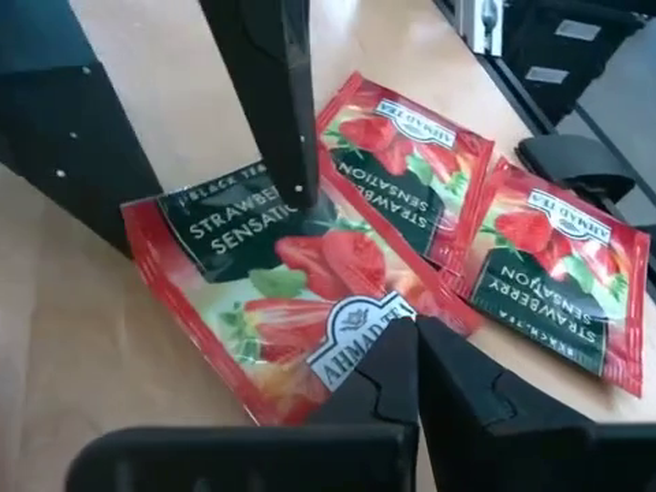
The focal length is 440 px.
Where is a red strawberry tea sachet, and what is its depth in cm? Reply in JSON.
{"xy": [551, 274], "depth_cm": 12.7}
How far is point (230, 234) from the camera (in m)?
0.10
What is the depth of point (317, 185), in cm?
10.9
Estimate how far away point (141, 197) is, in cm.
9.9
